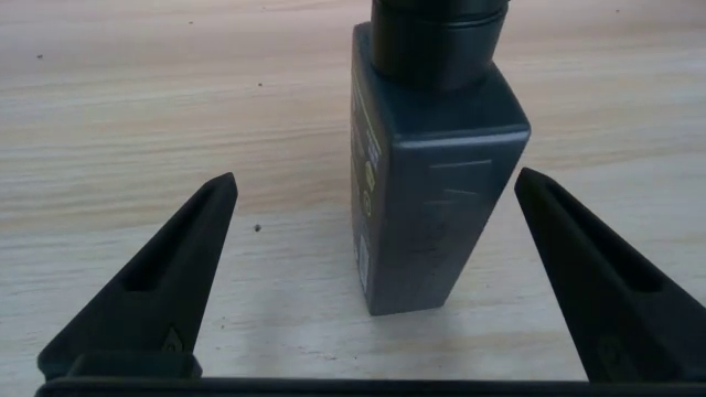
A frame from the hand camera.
**From the camera, how far is the upright bottle at (435, 210)?
A) 0.067 m
B) 0.153 m
C) 0.044 m
D) 0.101 m**
D

**Guess how far the point at (370, 204) is from the lens.
A) 0.112 m
B) 0.067 m
C) 0.040 m**
A

**Is the point at (386, 54) in front of the point at (661, 364), as seen from the camera?
A) No
B) Yes**
A

**what depth is the point at (631, 334) at
A) 0.304 m
B) 0.625 m
C) 0.072 m
D) 0.148 m**
C

